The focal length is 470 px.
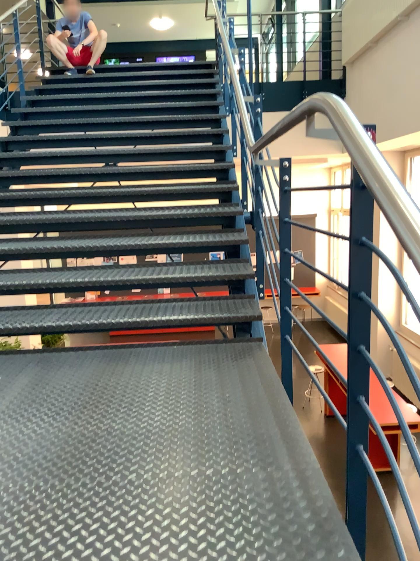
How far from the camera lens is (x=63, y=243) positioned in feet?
10.1

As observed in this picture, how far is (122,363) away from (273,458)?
1050 mm

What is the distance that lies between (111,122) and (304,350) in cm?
363

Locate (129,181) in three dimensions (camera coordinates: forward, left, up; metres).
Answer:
(3.76, 0.64, 0.74)

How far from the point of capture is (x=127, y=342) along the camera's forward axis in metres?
2.50

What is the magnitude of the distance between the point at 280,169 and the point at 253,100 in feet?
5.05

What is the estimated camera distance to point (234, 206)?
3.48 meters

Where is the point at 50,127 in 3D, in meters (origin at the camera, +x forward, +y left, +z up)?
(4.54, 1.54, 1.43)

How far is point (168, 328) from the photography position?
250 cm

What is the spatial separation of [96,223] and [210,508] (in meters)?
2.37

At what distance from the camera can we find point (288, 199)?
6.68 ft

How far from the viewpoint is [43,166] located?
394cm

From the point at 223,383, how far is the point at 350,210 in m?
1.08

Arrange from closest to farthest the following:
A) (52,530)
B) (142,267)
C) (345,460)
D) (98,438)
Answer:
(52,530)
(345,460)
(98,438)
(142,267)

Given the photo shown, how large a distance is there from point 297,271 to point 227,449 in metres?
0.87

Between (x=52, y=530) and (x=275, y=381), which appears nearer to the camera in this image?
(x=52, y=530)

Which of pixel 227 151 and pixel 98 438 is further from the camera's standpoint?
pixel 227 151

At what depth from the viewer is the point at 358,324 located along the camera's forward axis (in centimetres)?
116

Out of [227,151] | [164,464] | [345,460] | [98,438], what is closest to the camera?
[345,460]

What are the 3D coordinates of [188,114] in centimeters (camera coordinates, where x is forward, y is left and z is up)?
(460, 21, 158)

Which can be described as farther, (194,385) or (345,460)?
(194,385)

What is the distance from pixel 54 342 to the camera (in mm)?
2469

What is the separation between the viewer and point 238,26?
3.40 meters
